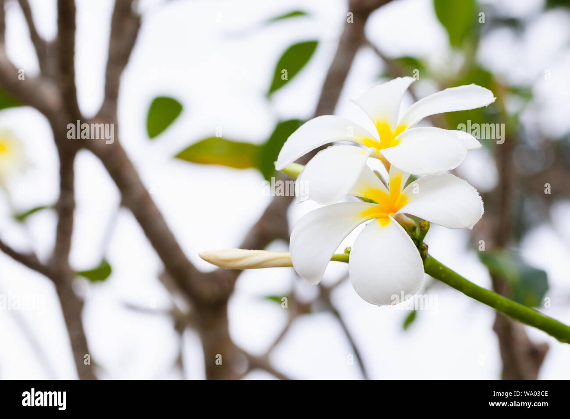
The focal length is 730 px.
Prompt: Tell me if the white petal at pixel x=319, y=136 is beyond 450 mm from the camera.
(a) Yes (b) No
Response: (b)

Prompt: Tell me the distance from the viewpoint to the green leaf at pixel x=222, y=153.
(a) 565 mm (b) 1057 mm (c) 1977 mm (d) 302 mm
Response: (a)

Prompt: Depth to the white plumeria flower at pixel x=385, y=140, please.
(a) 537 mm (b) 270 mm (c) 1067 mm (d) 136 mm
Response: (b)

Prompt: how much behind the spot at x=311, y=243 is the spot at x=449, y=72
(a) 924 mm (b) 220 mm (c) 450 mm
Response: (c)

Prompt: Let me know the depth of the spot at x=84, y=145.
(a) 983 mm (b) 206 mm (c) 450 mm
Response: (c)

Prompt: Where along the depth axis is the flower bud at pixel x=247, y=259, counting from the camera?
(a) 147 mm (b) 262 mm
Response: (b)

